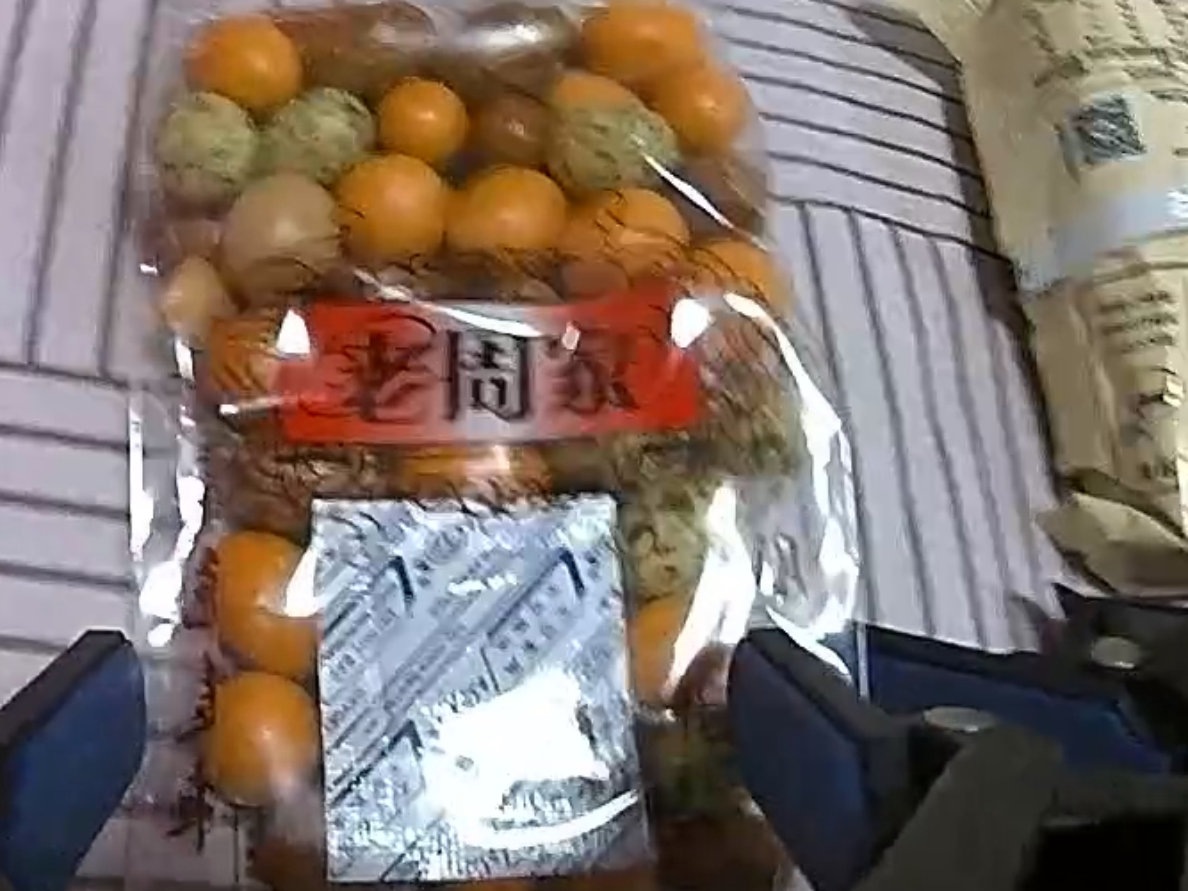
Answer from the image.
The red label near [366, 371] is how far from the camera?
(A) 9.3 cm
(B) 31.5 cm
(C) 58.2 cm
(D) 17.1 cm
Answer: D
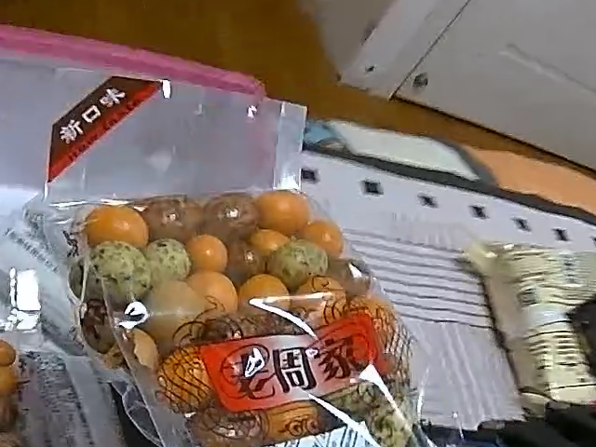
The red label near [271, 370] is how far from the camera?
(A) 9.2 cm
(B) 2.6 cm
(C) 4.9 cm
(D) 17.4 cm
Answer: D
